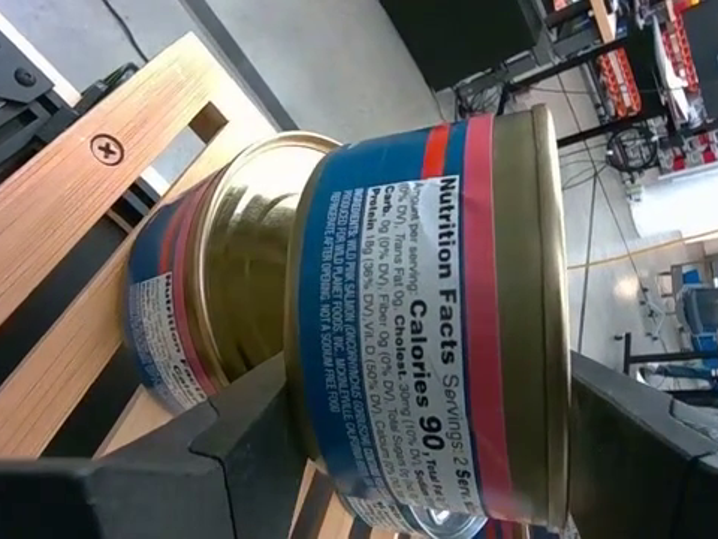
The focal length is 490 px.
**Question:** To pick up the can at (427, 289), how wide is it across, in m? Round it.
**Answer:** 0.05

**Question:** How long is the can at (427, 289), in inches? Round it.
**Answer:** 3

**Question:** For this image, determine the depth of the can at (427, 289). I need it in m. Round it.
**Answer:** 0.08

